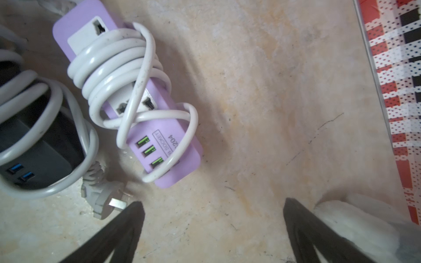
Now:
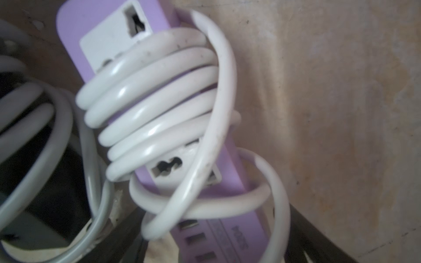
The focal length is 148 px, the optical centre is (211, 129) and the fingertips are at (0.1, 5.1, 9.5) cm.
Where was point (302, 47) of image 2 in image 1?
[207, 32]
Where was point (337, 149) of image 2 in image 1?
[248, 92]
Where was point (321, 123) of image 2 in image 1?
[233, 77]
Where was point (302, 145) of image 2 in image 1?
[225, 93]
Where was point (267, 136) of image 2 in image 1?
[201, 91]
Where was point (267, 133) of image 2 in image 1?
[200, 89]
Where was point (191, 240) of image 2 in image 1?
[147, 153]
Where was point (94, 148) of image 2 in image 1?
[80, 111]
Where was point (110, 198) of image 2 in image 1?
[96, 141]
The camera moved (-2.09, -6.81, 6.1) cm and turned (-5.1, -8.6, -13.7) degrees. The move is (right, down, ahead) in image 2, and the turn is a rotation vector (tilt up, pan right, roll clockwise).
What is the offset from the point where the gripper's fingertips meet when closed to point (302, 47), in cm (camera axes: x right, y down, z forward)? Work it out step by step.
Same point in image 1: (207, 32)
Lens distortion: small
With the camera's turn undone = (207, 32) rotated by (5.1, 8.6, 13.7) degrees = (256, 15)
Disparity in x = 256 - 302 = -46 px
Pixels from centre = 256 - 211 = 45 px
Depth = (focal length * move right - pixels from centre * move ahead) / disparity = (148 * (-2.09) - 45 * 6.1) / (-46) = (-309.32 - 274.5) / (-46) = -583.82 / (-46) = 12.7 cm
Right of the camera ~ 7.8 cm
Down from the camera ~ -6.6 cm
From the fingertips = (right, down, depth) - fingertips = (7.8, -6.6, 12.7) - (0.1, 5.1, 9.5) = (7.7, -11.7, 3.2) cm
Is that point where the fingertips would close? no
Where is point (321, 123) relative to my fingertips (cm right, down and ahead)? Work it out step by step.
Same point in image 1: (233, 77)
Lens distortion: small, but non-square pixels can throw off triangulation
Depth ~ 13.2 cm
Right of the camera = (x - centre x) * depth / focal length = (321 - 211) * 13.2 / 148 = 9.8 cm
Down from the camera = (y - centre y) * depth / focal length = (123 - 129) * 13.2 / 148 = -0.5 cm
From the fingertips = (right, down, depth) - fingertips = (9.8, -0.5, 13.2) - (0.1, 5.1, 9.5) = (9.7, -5.6, 3.7) cm
Is that point where the fingertips would close? no
